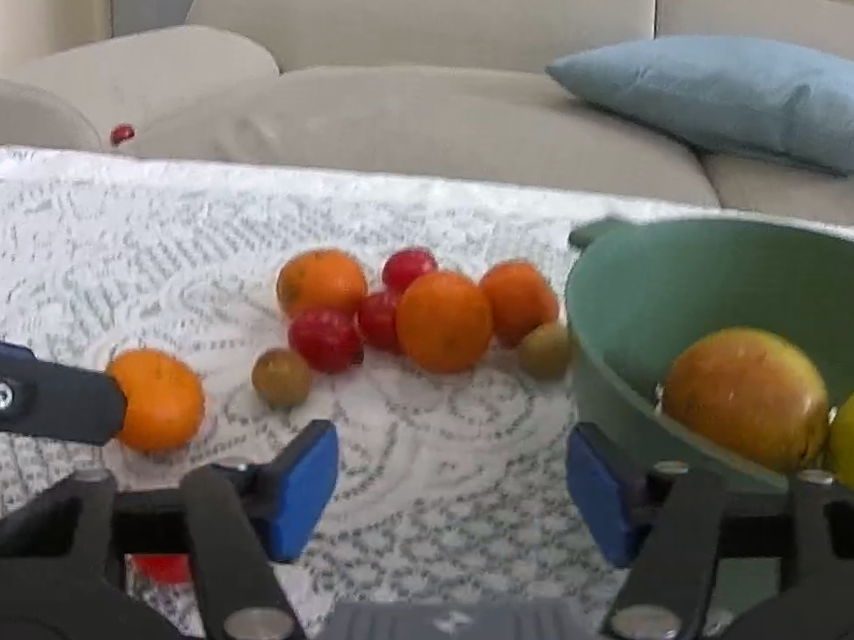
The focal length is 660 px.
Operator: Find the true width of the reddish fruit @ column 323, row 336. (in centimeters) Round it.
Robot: 3 cm
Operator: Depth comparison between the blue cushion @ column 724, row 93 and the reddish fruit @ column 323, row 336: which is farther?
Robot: the blue cushion
